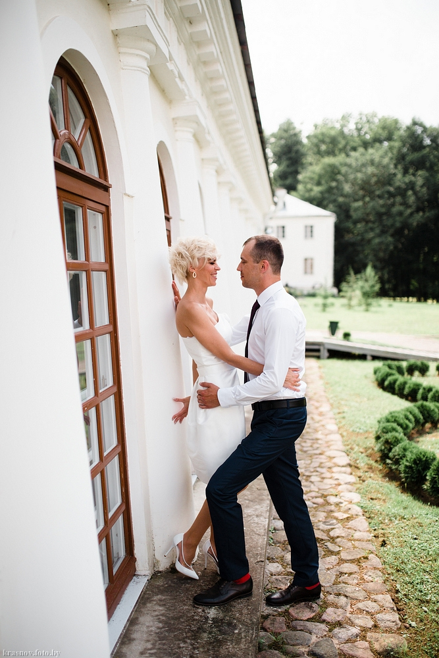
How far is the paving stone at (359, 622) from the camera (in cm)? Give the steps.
Endpoints: (349, 619), (373, 622)
Real size ≈ 16.3 cm
Size in pixels = √((373 - 349)² + (622 - 619)²) = 24 px
Focal length ≈ 460 px
Depth = focal length · real size / size in pixels = 460 · 16.3 / 24 = 312.4 cm
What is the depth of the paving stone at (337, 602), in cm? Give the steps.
Endpoints: (325, 597), (350, 605)
Real size ≈ 18.4 cm
Size in pixels = √((350 - 325)² + (605 - 597)²) = 26 px
Depth = focal length · real size / size in pixels = 460 · 18.4 / 26 = 325.5 cm
